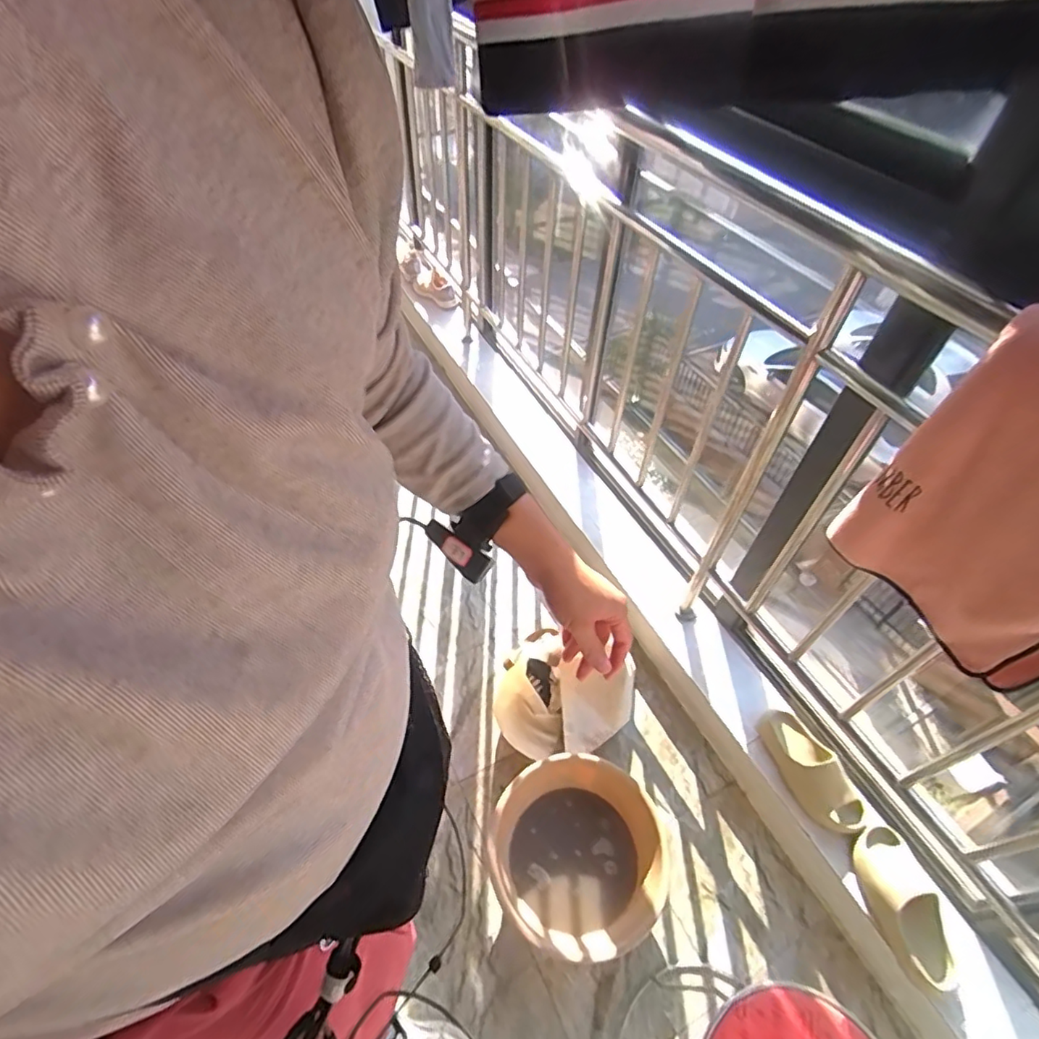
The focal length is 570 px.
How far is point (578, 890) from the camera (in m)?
1.145
